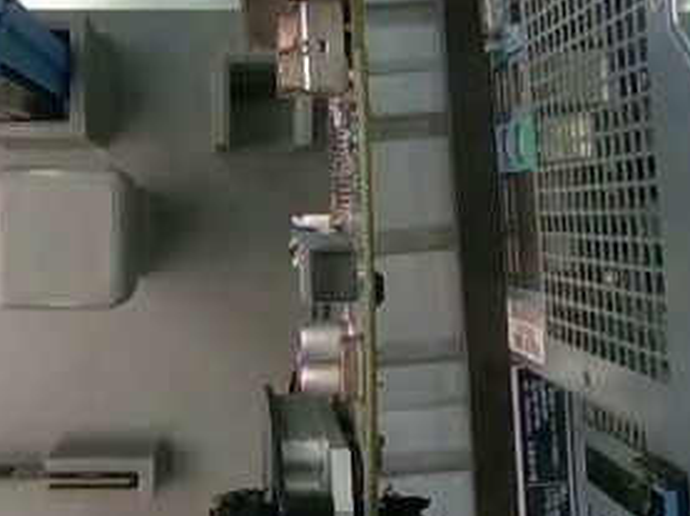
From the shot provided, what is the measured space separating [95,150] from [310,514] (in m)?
0.220

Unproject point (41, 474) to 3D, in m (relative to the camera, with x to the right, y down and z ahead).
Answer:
(-0.100, 0.071, 0.315)

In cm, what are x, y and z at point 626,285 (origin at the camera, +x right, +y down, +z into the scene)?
(6.4, 0.6, 23.1)

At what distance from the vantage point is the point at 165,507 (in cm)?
33.9

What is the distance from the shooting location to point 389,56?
345 millimetres

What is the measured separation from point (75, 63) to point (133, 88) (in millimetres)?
42

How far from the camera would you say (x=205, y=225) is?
337 millimetres

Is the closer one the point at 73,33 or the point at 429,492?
the point at 73,33

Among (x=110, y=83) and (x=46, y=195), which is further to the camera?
(x=110, y=83)

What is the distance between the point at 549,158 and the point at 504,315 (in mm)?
73

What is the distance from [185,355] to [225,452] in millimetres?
37

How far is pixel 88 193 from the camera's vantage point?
0.195 m

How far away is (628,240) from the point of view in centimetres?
22.8

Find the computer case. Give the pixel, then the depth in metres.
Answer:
[594,133], 0.245 metres

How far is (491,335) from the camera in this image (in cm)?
33.6

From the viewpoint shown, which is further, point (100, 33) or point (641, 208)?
point (100, 33)

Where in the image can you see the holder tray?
(183, 407)

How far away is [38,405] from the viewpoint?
33.3 cm

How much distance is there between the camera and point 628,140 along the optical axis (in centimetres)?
22.6

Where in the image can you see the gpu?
(340, 305)
